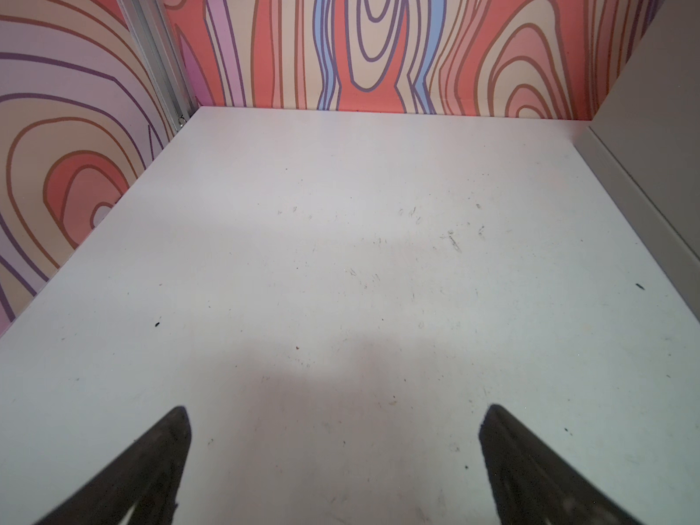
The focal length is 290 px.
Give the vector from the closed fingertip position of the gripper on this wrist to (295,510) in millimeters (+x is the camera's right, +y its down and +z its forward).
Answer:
(-20, 58, 42)

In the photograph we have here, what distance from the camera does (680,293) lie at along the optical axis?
0.214 meters

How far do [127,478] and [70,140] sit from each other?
0.352 metres

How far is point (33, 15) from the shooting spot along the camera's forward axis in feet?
0.780

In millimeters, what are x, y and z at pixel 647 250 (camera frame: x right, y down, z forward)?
(229, -9, 240)

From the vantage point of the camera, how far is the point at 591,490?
0.215 ft

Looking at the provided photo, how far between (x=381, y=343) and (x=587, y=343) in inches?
5.00

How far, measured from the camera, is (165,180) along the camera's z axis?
28.9 centimetres

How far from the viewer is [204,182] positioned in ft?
0.946

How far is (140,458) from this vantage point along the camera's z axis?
7.1 centimetres

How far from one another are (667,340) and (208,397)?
0.280 metres

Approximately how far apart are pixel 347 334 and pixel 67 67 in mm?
361

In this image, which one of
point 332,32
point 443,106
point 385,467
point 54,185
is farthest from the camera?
point 443,106

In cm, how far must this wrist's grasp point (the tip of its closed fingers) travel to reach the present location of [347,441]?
7.1

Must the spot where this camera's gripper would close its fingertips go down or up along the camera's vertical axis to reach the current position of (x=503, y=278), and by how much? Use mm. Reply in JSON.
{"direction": "up", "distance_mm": 38}

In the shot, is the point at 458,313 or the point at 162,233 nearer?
the point at 458,313

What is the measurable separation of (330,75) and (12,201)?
14.04 inches

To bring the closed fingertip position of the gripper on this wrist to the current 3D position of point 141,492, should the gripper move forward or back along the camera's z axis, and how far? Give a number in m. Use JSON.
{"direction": "back", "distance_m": 0.023}

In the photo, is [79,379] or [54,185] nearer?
[79,379]

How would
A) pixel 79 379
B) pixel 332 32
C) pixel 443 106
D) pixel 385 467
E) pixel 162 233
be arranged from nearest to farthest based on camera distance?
pixel 385 467
pixel 79 379
pixel 162 233
pixel 332 32
pixel 443 106

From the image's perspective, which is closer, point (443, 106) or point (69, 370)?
point (69, 370)

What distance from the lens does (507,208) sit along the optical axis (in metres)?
0.269

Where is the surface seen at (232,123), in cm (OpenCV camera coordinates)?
(-15.0, -16.5, 36.2)

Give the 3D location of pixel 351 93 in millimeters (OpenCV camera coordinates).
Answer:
(0, -218, 403)

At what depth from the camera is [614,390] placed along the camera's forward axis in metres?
0.174

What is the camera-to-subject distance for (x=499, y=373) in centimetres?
17.9

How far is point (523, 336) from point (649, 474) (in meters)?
0.075
